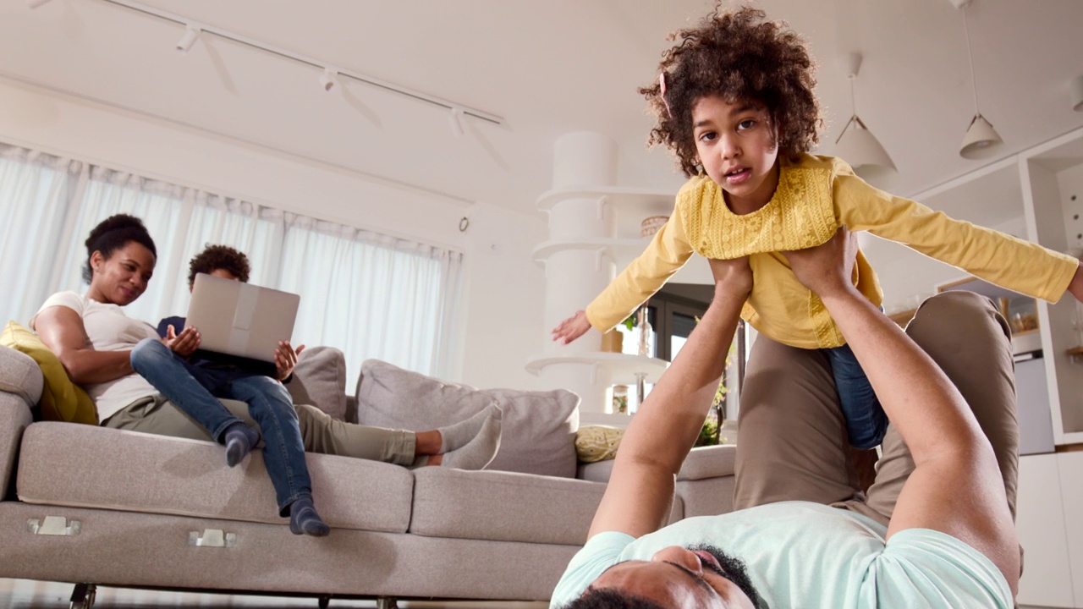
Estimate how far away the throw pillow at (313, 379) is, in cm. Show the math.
Edges: (331, 347), (331, 417)
Physical size ≈ 25.3 cm
Size in the image = 417 - 347 = 70 px
Focal length ≈ 750 px
Depth = focal length · physical size / size in the image = 750 · 25.3 / 70 = 271.1 cm
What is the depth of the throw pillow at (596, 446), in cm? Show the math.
Edges: (574, 443), (620, 443)
Physical size ≈ 18.1 cm
Size in the image = 620 - 574 = 46 px
Depth = focal length · physical size / size in the image = 750 · 18.1 / 46 = 295.1 cm
